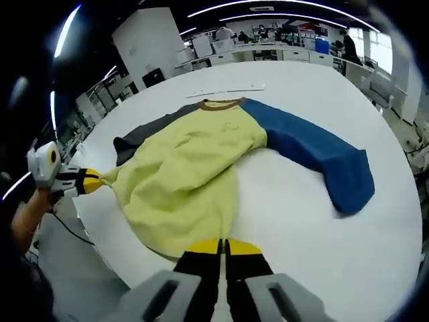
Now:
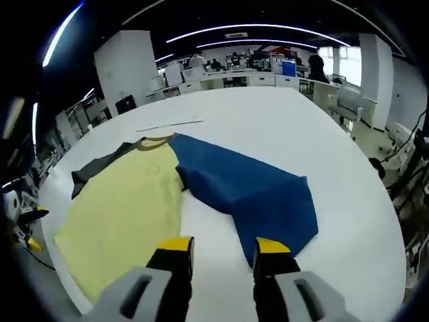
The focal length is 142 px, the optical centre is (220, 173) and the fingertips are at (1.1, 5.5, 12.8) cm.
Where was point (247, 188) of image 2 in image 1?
[327, 151]
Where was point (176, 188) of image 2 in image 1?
[258, 145]
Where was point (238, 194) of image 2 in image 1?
[325, 156]
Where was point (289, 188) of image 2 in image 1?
[356, 156]
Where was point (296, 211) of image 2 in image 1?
[361, 175]
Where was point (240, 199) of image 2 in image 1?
[327, 160]
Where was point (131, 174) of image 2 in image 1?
[203, 132]
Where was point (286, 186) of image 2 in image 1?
[354, 155]
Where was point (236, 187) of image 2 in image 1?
[320, 150]
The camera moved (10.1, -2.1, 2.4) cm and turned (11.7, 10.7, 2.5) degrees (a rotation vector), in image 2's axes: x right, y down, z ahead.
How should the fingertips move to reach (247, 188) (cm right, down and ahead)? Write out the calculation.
Match in image 1: (327, 151)
Lens distortion: too large to triangulate
Depth by eye ≈ 19.0 cm
Right of the camera = (x − centre x) × depth ÷ focal length = (247 − 220) × 19.0 ÷ 142 = 3.6 cm
Down from the camera = (y − centre y) × depth ÷ focal length = (188 − 173) × 19.0 ÷ 142 = 2.0 cm
Offset = (right, down, depth) − fingertips = (3.6, 2.0, 19.0) − (1.1, 5.5, 12.8) = (2.5, -3.5, 6.2) cm
Between the fingers? no
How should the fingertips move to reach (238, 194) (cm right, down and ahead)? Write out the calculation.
Match in image 1: (325, 156)
Lens distortion: too large to triangulate
Depth by eye ≈ 17.9 cm
Right of the camera ≈ 2.3 cm
Down from the camera ≈ 2.8 cm
Offset = (right, down, depth) − fingertips = (2.3, 2.8, 17.9) − (1.1, 5.5, 12.8) = (1.2, -2.7, 5.1) cm
Between the fingers? no
